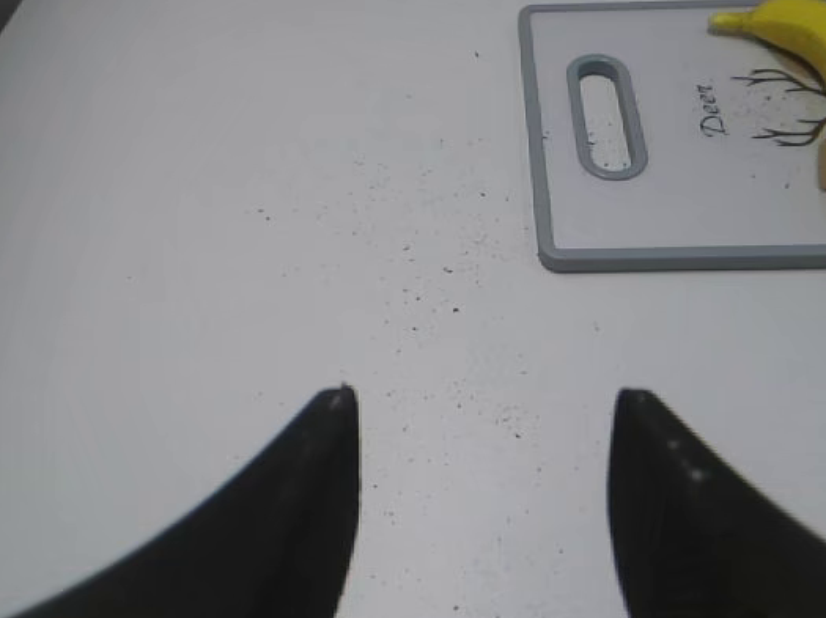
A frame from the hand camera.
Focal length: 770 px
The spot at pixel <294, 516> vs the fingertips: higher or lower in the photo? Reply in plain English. In the photo, the spot at pixel <294, 516> appears lower than the fingertips.
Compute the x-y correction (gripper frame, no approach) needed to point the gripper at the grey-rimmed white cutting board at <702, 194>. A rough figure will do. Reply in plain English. The in-plane displacement from the gripper axis to the grey-rimmed white cutting board at <702, 194> amounts to 13 centimetres to the right and 5 centimetres down.
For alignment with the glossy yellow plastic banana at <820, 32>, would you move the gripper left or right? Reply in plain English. To line up with the glossy yellow plastic banana at <820, 32>, the gripper must shift right.
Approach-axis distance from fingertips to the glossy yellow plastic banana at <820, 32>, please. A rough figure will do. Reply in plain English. In the pointing direction, the distance still to close between the jaws and the glossy yellow plastic banana at <820, 32> is 39 centimetres.
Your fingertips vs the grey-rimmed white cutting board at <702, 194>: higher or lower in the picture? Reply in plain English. The fingertips are lower in the picture.
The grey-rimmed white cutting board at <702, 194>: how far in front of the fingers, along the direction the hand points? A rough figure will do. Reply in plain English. The approach depth from the fingertips to the grey-rimmed white cutting board at <702, 194> is about 31 centimetres.
